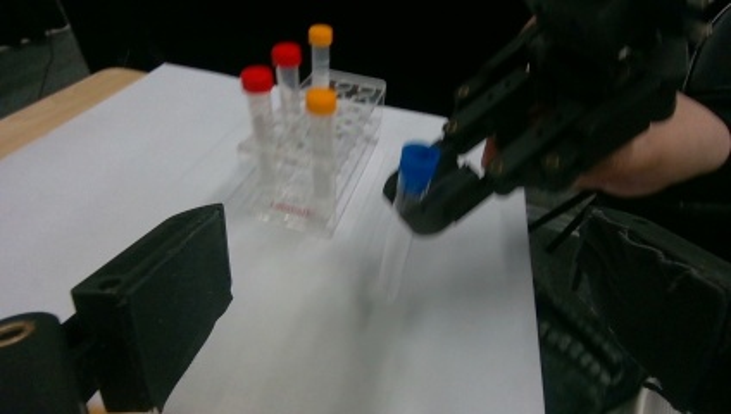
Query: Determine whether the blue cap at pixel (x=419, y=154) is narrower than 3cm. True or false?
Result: true
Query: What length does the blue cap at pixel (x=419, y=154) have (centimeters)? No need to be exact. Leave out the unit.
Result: 2
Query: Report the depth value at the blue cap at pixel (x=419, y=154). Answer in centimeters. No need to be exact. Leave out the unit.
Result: 16
